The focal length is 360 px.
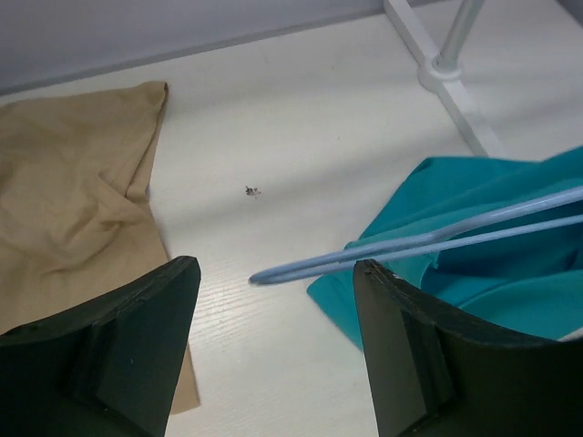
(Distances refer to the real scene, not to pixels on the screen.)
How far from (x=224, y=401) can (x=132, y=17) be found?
1.703 feet

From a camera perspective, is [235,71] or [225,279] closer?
[225,279]

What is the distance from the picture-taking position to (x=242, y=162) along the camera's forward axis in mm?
464

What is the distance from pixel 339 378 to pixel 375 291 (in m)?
0.280

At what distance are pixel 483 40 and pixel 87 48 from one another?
0.616 metres

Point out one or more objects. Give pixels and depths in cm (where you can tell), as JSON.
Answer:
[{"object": "hanger", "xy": [310, 266]}, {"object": "tan cloth", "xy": [73, 200], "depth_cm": 41.7}]

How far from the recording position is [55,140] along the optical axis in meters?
0.456

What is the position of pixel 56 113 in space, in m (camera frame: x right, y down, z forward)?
(-0.312, -0.149, 0.475)

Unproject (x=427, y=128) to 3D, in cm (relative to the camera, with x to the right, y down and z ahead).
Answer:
(19.4, -13.2, 49.3)

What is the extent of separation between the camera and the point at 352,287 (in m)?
0.374

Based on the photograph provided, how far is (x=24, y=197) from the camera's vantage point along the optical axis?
41.3 centimetres

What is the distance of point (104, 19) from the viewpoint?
19.42 inches

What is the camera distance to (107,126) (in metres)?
0.471

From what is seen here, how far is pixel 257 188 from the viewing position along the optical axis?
0.448 metres

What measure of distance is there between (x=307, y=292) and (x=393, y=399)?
0.971 feet

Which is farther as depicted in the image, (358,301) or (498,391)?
(358,301)

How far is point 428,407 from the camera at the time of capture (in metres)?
0.073

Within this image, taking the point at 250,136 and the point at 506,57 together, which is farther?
the point at 506,57
